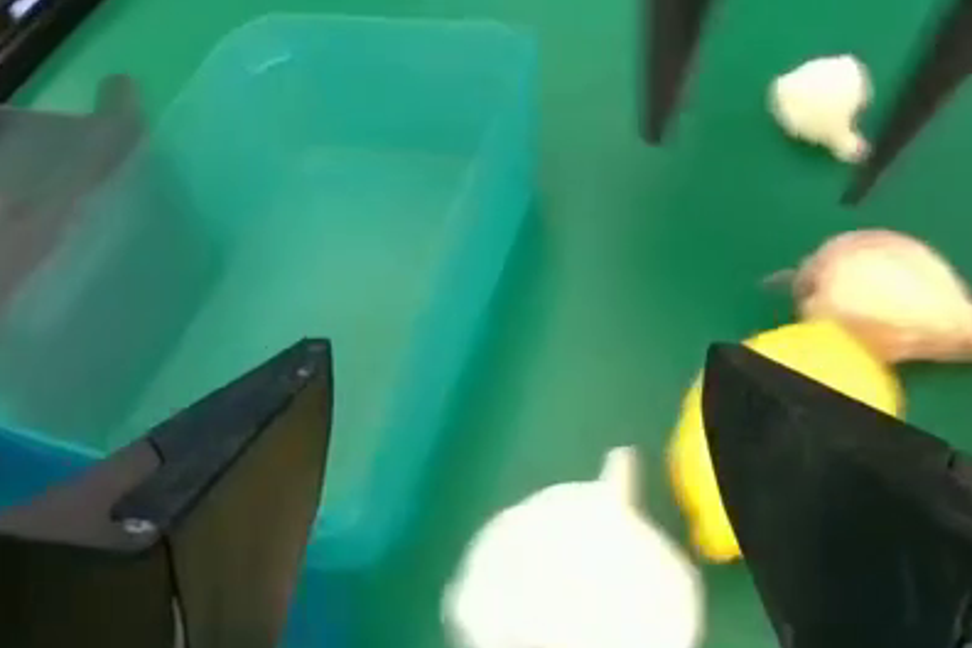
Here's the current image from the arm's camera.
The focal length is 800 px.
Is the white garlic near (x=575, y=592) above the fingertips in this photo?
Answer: No.
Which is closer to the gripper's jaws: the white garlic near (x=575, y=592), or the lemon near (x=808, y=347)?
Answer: The white garlic.
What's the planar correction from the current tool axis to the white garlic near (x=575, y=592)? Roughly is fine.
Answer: Right: 2cm, then down: 8cm.
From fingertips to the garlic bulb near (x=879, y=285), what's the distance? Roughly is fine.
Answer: Approximately 16cm.
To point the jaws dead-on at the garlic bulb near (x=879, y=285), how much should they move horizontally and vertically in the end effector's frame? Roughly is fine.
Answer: Right: 12cm, then down: 3cm.
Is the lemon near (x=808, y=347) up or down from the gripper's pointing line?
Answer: Down.
